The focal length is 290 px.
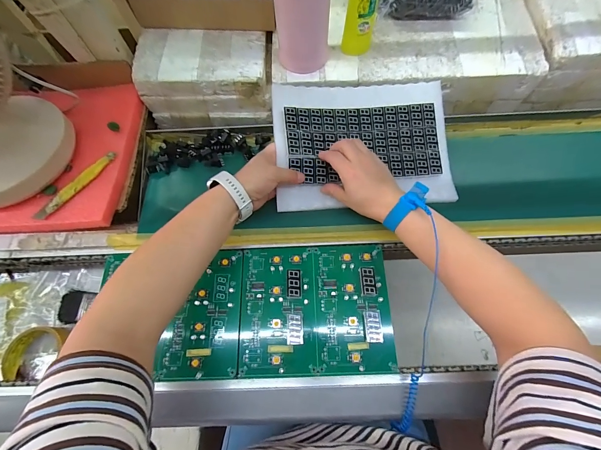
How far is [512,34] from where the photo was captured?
0.489m

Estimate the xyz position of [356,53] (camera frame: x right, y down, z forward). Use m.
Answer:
(0.093, -0.283, 0.480)

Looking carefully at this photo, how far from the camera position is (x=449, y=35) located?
495 millimetres

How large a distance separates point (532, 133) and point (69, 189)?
732 mm

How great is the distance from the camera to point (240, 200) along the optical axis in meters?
0.375

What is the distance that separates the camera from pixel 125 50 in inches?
18.78

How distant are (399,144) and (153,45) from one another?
43.9 centimetres

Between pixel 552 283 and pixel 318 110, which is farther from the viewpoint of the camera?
pixel 552 283

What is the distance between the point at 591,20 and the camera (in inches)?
18.92

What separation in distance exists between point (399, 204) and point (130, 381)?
0.330 metres

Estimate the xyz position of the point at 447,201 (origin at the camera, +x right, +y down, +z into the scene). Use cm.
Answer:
(22.0, -3.5, 43.4)

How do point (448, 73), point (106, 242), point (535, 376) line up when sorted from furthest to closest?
1. point (448, 73)
2. point (106, 242)
3. point (535, 376)

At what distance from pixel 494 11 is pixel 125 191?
69.3 centimetres

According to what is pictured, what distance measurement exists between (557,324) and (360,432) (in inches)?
9.52

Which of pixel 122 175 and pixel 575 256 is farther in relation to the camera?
pixel 575 256

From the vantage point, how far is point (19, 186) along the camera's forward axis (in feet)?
1.308

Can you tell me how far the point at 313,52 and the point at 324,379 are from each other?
471 millimetres

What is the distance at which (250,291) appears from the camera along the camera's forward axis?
0.406 meters

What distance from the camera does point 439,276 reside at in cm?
33.7

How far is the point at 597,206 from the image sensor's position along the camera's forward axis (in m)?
0.471

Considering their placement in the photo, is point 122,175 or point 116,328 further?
point 122,175

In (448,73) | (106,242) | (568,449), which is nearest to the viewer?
(568,449)

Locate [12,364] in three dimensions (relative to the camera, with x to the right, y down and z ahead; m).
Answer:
(-0.430, 0.208, 0.434)
